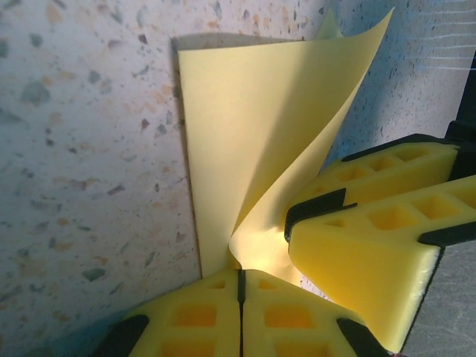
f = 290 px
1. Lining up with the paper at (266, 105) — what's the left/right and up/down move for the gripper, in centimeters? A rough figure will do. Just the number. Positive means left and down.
-1, -5
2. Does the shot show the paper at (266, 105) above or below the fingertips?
above
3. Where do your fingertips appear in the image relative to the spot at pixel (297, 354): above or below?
above
